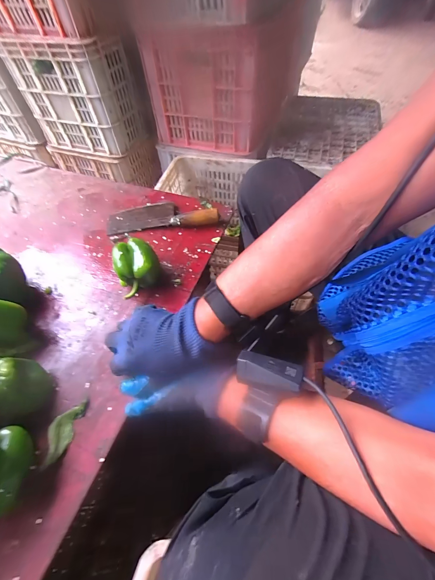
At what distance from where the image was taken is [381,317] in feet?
0.720

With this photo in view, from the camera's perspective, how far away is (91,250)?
0.519 meters

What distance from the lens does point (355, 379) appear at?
0.325 meters

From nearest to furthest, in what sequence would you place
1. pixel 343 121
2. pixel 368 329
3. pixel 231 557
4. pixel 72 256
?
pixel 231 557, pixel 368 329, pixel 72 256, pixel 343 121

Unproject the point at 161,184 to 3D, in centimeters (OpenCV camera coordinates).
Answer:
(-16.7, -31.3, 74.9)

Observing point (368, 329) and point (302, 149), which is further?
point (302, 149)

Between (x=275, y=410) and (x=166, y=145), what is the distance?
34.16 inches

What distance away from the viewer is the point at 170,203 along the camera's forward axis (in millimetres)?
574

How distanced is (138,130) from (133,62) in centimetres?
17.8

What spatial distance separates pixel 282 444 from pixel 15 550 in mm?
318

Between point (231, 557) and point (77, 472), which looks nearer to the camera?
point (231, 557)

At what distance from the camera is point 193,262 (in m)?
0.496

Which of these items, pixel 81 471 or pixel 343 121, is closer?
pixel 81 471

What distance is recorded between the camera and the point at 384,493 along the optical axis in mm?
201

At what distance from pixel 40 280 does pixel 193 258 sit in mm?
296

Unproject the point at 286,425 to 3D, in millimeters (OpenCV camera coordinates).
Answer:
(70, 139, 262)

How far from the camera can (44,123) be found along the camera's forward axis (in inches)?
31.49

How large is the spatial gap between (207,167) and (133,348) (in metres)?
0.701

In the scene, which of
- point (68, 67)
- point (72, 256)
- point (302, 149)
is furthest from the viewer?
point (302, 149)

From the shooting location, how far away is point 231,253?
26.65 inches

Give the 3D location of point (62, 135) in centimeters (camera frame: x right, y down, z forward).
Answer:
(-51.0, -50.5, 81.9)

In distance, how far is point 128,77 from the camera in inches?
28.52

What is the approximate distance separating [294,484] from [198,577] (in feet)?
0.365
